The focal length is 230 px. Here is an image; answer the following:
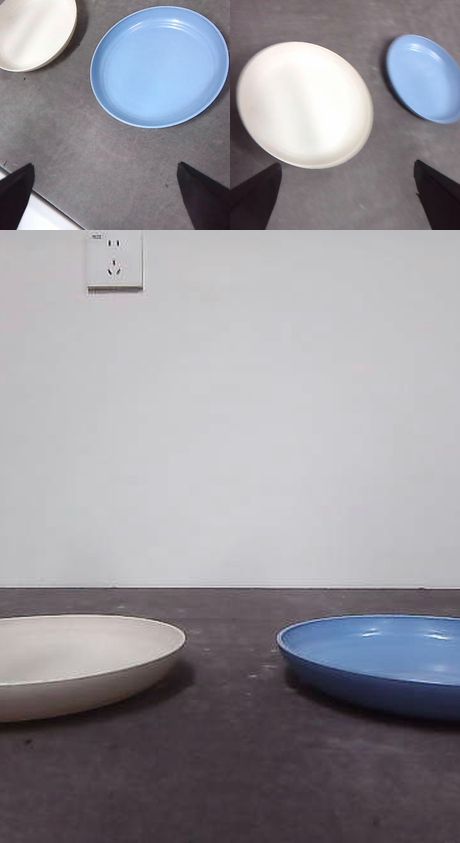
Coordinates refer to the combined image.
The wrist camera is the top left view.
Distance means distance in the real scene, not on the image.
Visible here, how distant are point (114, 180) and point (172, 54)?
0.210 metres

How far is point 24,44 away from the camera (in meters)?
0.445

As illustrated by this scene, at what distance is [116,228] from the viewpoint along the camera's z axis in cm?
30.9

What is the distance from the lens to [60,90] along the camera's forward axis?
0.398 m

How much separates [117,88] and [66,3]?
21.0cm

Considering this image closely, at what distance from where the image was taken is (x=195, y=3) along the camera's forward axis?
38.4cm

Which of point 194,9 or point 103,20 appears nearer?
point 194,9

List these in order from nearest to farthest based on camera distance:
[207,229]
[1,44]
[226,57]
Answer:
1. [207,229]
2. [226,57]
3. [1,44]

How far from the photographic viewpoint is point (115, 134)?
35.0 centimetres

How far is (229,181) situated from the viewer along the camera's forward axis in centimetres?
29.3

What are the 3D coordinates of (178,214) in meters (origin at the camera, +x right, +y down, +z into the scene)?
(0.080, 0.127, 0.296)

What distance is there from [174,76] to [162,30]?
0.277 ft

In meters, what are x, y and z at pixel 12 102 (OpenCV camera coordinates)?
(-0.190, -0.023, 0.417)

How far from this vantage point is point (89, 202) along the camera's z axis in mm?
328

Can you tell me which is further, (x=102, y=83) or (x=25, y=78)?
(x=25, y=78)

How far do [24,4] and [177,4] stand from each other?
312mm

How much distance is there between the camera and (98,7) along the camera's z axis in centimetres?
43.2

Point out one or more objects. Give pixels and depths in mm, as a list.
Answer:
- blue plate [160, 65]: 360 mm
- white plate [31, 30]: 451 mm
